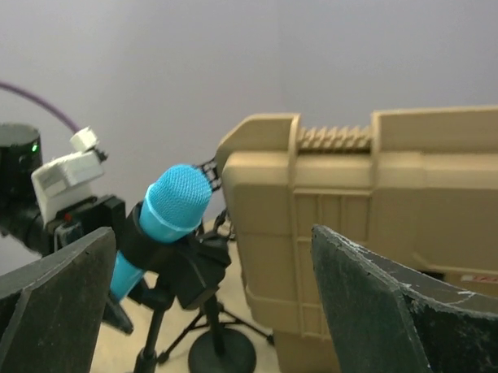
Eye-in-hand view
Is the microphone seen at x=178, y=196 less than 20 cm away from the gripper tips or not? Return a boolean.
true

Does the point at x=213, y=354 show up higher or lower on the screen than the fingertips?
lower

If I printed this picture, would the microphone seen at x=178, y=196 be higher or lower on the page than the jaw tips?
higher

